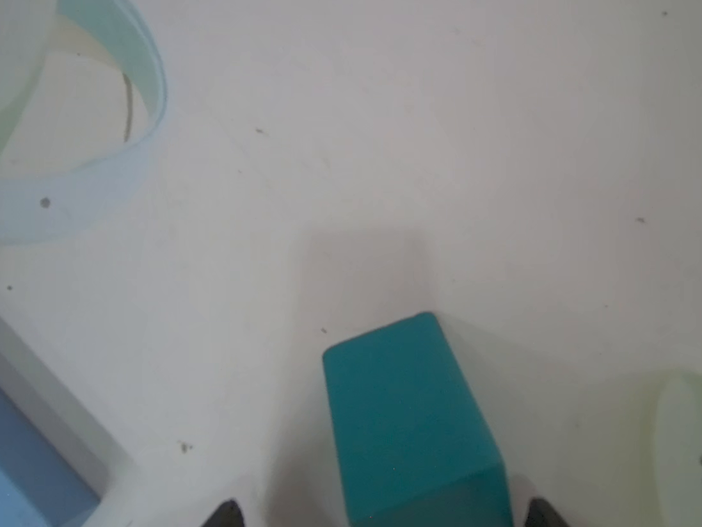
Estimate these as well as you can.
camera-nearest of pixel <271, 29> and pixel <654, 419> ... Pixel <654, 419>
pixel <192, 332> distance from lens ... 11.4 cm
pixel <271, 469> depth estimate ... 10.8 cm
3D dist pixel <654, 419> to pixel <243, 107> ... 12.9 cm
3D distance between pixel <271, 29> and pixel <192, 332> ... 8.0 cm
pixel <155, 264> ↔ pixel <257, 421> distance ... 4.7 cm
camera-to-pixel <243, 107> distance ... 12.1 cm
